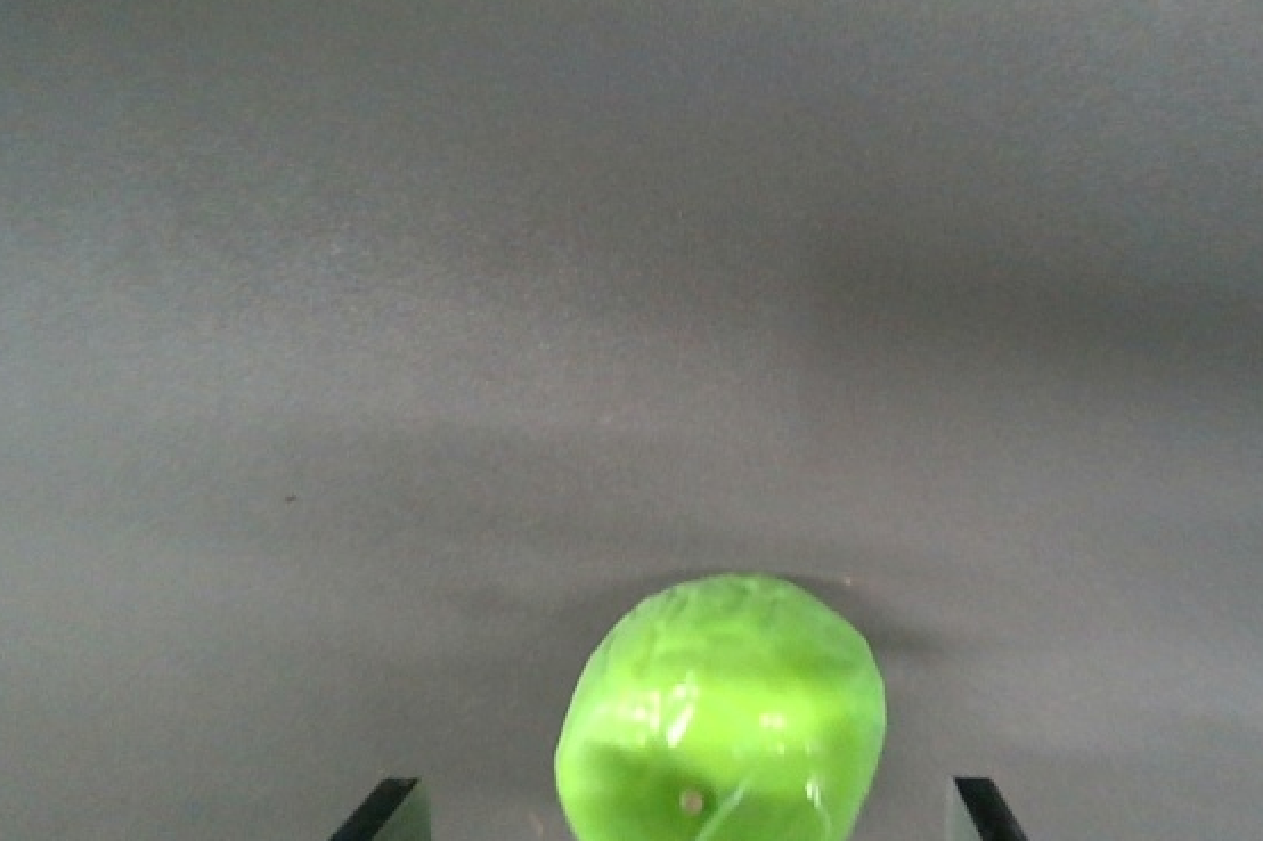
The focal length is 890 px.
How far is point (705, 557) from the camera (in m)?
0.24
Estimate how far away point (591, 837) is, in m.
0.17
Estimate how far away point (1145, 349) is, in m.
0.22
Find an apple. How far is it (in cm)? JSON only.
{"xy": [716, 748], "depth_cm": 16.6}
